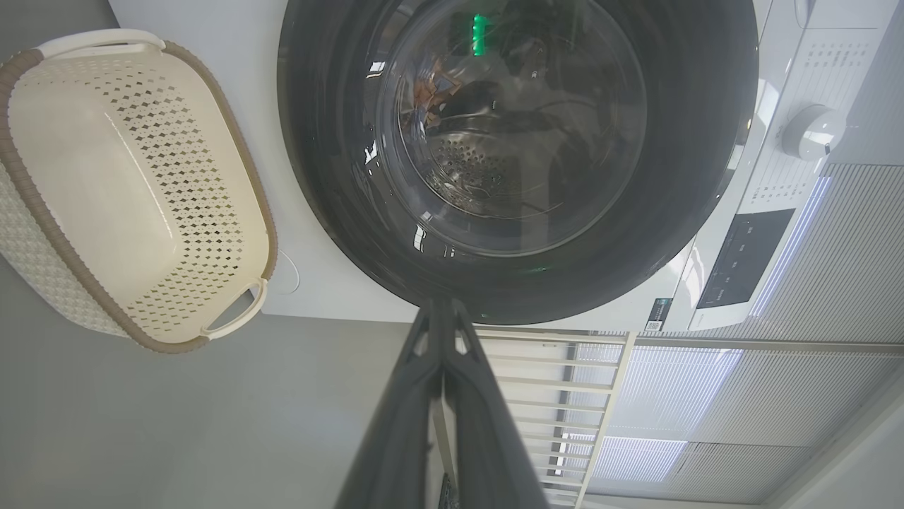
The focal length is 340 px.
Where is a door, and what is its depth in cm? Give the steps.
Position in the image: (339, 141)
Edge pixels: (290, 162), (726, 162)
Span in pixels = 726 - 290 = 436 px
Real span ≈ 45.2 cm
Depth = focal length × real span / span in pixels = 340 × 45.2 / 436 = 35.2 cm
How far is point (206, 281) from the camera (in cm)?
43.6
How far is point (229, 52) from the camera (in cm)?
36.9
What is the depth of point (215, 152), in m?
0.420
